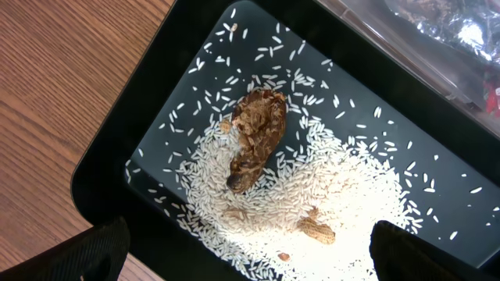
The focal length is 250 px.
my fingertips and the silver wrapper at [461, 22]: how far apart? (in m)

Something like 0.147 m.

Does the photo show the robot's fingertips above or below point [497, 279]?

The robot's fingertips appear above point [497, 279] in the photo.

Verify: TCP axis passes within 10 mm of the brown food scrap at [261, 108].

no

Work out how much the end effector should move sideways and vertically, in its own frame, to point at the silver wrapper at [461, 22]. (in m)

It's 0.108 m right and 0.070 m up in the gripper's frame.

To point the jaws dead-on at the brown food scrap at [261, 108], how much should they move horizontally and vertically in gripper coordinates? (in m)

You'd move 0.007 m right and 0.022 m up.

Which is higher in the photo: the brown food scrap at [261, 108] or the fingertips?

The brown food scrap at [261, 108] is higher in the photo.

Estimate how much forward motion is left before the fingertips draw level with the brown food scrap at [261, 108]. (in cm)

Around 7.8 cm forward.

